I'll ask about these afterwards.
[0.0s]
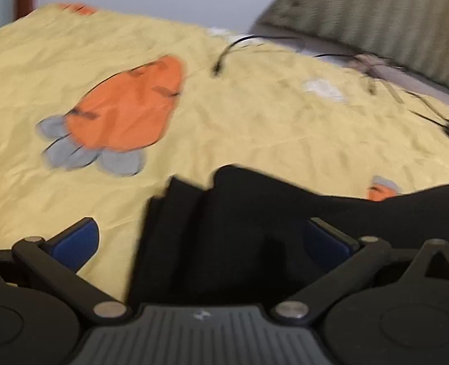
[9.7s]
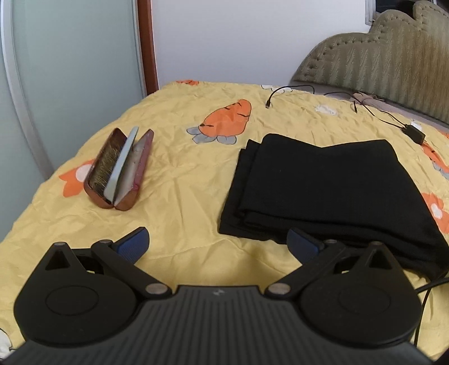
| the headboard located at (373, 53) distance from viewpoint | 70.0 cm |
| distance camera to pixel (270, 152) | 27.8 cm |
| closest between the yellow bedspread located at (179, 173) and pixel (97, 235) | Pixel (97, 235) |
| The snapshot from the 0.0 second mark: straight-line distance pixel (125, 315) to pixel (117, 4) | 99.3 cm |
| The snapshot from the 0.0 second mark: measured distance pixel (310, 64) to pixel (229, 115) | 28.5 cm |
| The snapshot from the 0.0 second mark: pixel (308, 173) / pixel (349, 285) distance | 21.2 cm |
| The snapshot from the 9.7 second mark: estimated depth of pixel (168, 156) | 32.4 cm |
